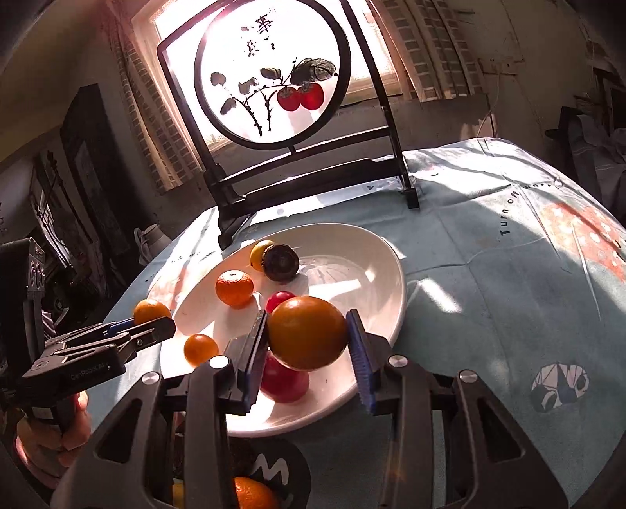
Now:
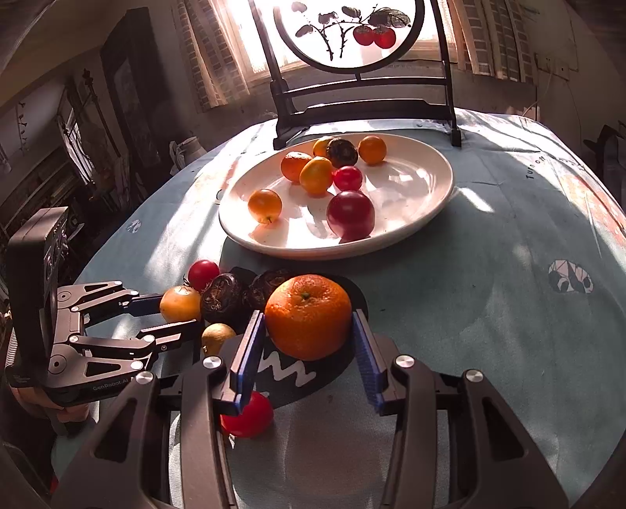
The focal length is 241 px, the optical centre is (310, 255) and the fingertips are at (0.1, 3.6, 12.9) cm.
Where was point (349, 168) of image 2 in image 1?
[281, 296]
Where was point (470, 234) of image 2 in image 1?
[433, 356]
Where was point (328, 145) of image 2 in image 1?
[263, 256]
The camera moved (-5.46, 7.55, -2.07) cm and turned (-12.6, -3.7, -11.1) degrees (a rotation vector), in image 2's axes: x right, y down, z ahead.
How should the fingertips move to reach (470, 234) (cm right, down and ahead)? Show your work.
Match in image 1: (433, 356)
Lens distortion: too large to triangulate
Depth ≈ 17.6 cm
Right of the camera ≈ 13.9 cm
Down from the camera ≈ -1.8 cm
Offset = (right, down, depth) − fingertips = (13.9, -1.8, 17.6) − (0.1, 3.6, 12.9) = (13.8, -5.4, 4.7) cm
Between the fingers? no
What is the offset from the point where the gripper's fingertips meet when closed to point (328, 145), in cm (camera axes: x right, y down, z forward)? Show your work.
Match in image 1: (263, 256)
Lens distortion: too large to triangulate
Depth ≈ 28.6 cm
Right of the camera ≈ 2.4 cm
Down from the camera ≈ -14.1 cm
Offset = (right, down, depth) − fingertips = (2.4, -14.1, 28.6) − (0.1, 3.6, 12.9) = (2.3, -17.7, 15.7) cm
Between the fingers? no
